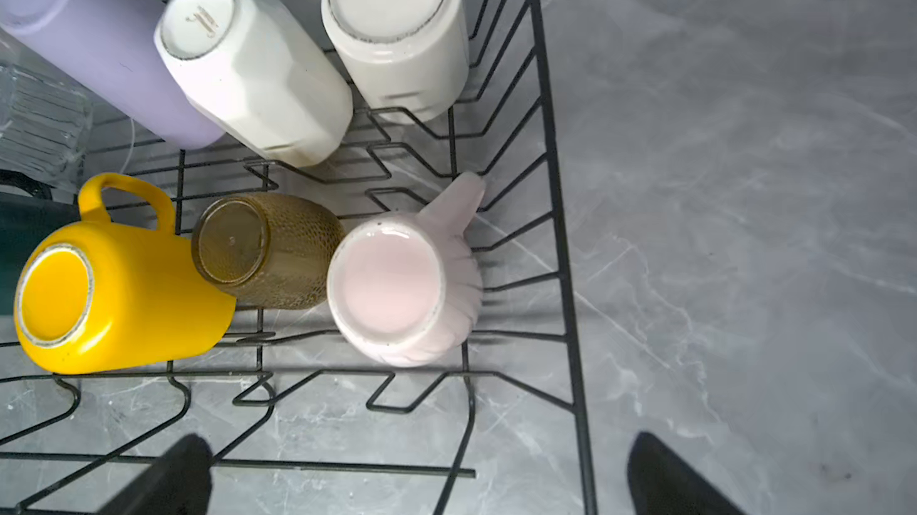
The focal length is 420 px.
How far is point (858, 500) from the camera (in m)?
0.231
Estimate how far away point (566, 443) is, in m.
0.270
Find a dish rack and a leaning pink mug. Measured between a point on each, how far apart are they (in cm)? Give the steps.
Dish rack: pixel (575, 385), depth ≈ 17.2 cm
Leaning pink mug: pixel (397, 293), depth ≈ 17.9 cm
Offset across the image ≈ 8.0 cm
Depth offset = 17.9 - 17.2 = 0.7 cm
Straight-line distance = √(offset across the image² + depth offset²) = √(8.0² + 0.7²) = 8.0 cm
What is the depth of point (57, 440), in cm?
35.9
